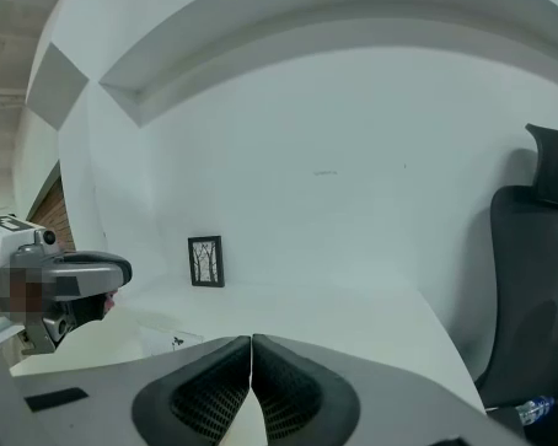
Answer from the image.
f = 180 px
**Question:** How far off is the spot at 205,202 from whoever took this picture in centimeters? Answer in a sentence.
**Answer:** Seen from the camera, the spot at 205,202 lies at a depth of 51 centimetres.

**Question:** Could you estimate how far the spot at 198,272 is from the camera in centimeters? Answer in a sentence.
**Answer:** The distance from the camera to the spot at 198,272 is 52 centimetres.

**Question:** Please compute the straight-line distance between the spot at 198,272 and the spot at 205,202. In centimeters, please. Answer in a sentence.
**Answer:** The estimated distance from the spot at 205,202 to the spot at 198,272 is 22 centimetres.

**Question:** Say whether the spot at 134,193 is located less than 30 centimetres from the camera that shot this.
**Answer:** nope

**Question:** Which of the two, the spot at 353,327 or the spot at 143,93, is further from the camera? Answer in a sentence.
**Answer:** Of the spot at 353,327 and the spot at 143,93, the one with the larger depth is the spot at 143,93.

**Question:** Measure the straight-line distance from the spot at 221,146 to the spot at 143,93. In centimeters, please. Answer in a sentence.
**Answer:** In the real scene, the spot at 221,146 and the spot at 143,93 are separated by 44 centimetres, point to point.

